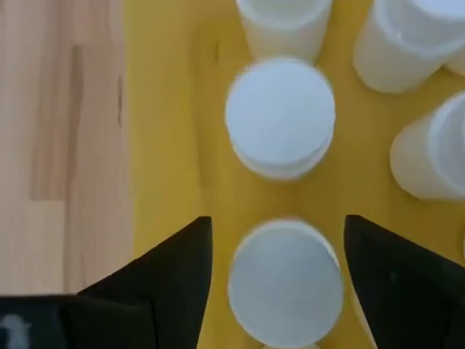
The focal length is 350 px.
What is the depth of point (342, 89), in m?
0.18
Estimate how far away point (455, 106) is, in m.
0.11
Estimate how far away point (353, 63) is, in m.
0.18
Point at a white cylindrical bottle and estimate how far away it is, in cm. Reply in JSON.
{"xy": [282, 2], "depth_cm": 11.9}
